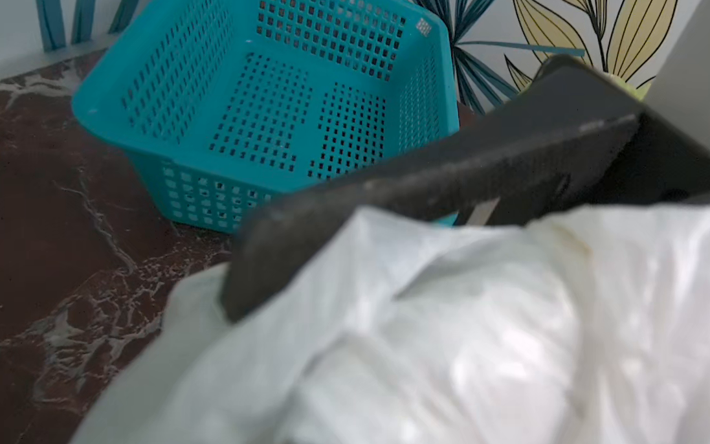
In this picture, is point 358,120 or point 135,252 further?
point 358,120

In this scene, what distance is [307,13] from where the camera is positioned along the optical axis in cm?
57.1

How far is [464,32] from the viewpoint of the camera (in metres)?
0.653

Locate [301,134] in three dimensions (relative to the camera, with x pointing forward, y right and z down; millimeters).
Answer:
(510, -50, -87)

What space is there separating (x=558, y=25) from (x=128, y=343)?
1.945 feet

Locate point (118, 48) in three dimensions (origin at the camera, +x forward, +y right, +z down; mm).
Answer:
(355, -154, -110)

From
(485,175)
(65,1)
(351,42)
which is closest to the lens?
(485,175)

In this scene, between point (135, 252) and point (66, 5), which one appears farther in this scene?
point (66, 5)

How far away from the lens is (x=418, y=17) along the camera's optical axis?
0.558 metres

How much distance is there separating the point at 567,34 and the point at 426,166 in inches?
24.64

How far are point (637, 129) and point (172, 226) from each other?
0.377 metres

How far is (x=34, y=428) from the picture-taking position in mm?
293

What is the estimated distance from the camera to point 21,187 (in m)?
0.394

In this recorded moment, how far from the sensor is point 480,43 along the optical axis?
64.8 cm

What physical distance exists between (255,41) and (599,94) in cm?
55.2

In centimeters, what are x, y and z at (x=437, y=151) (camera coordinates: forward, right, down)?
(6.7, 1.3, -1.0)

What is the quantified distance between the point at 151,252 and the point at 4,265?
0.081 m

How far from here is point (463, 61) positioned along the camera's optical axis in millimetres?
677

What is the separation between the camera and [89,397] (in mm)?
308

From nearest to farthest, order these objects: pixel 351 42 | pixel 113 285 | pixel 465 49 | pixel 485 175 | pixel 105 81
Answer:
pixel 485 175 < pixel 105 81 < pixel 113 285 < pixel 351 42 < pixel 465 49

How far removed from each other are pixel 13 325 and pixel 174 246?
10.2cm

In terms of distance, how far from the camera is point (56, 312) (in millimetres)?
338
